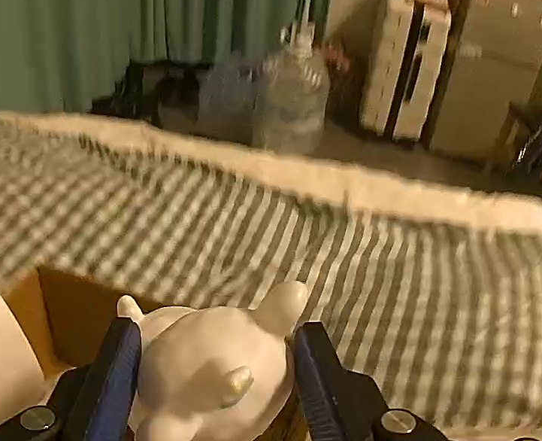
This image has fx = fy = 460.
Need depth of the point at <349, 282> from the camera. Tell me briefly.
Approximately 0.44 meters.
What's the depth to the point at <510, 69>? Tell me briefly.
Roughly 1.67 meters from the viewpoint.
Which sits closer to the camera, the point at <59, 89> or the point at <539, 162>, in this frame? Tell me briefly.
The point at <539, 162>, it seems.
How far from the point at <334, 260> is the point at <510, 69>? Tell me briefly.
Somewhere around 1.68 meters.
